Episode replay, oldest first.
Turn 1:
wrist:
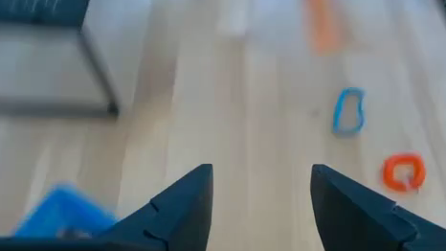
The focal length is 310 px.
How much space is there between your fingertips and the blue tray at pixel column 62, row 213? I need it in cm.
26.2 cm from the fingertips.
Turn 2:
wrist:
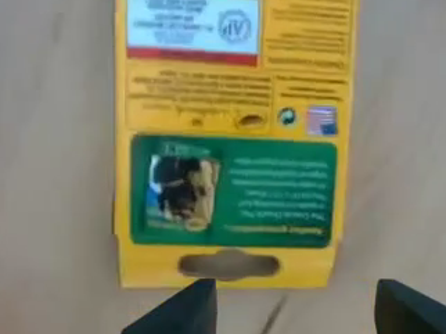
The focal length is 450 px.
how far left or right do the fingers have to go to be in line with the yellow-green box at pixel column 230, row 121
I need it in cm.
1.7 cm left, roughly.
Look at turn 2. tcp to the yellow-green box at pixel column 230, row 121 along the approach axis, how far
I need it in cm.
Close to 3.3 cm.
